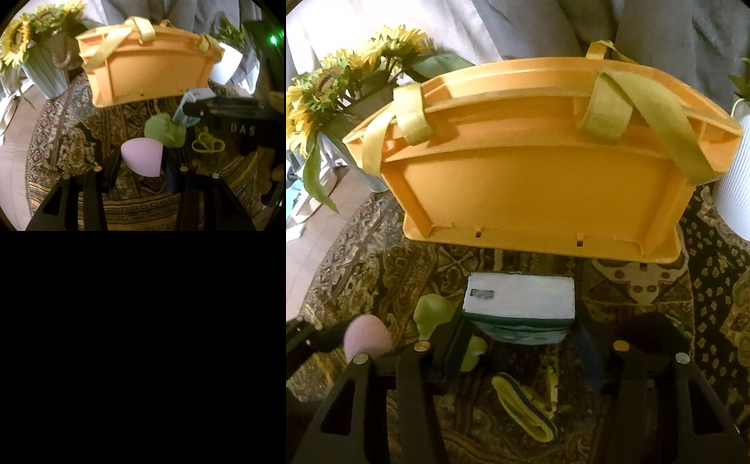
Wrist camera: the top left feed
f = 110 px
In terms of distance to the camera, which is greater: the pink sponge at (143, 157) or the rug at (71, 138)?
The farther one is the rug.
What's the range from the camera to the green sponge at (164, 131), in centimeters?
Close to 13.6 cm.
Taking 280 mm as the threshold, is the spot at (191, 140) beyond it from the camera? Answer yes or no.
no
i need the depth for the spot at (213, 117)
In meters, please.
0.073 m, roughly.
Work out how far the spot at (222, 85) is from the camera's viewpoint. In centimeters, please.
I'd say 31.6 cm.
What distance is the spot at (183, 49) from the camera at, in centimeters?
14.4 cm or so.
